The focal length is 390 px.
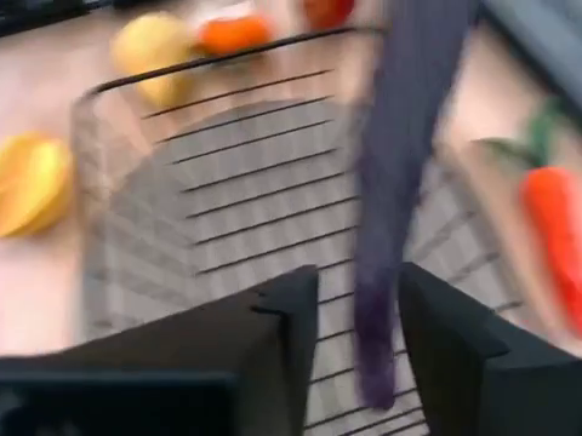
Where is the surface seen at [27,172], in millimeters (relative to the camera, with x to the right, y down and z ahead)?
(-228, -39, 353)

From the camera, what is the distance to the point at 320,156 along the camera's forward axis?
398mm

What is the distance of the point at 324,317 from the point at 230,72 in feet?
0.959

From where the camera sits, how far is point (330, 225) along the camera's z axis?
0.365 meters

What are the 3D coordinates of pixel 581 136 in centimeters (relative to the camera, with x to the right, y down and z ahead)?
(29.9, -8.4, 38.7)

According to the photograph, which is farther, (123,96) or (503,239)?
(123,96)

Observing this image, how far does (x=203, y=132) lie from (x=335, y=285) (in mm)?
211

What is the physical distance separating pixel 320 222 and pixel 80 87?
31.2 centimetres

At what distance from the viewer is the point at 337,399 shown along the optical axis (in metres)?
0.306

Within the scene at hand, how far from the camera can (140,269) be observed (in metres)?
0.358

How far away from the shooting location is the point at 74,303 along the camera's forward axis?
13.77 inches

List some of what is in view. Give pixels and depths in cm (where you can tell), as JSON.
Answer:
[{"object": "basket", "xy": [206, 182], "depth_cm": 39.1}, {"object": "blurred purple eggplant", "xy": [394, 182]}]

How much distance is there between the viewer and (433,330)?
81 mm

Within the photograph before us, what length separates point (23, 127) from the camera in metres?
0.432

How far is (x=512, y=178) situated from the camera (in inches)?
14.73

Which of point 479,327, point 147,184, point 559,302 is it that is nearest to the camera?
point 479,327

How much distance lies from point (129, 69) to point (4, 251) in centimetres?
21.4

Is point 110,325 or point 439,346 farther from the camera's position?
point 110,325
